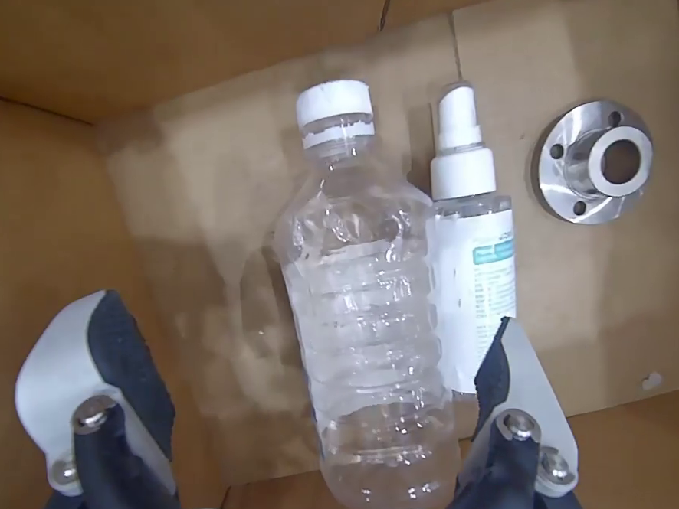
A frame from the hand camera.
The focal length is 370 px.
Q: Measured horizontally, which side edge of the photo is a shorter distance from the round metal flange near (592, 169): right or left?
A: right
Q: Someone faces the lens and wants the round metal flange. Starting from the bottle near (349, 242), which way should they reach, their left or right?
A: left
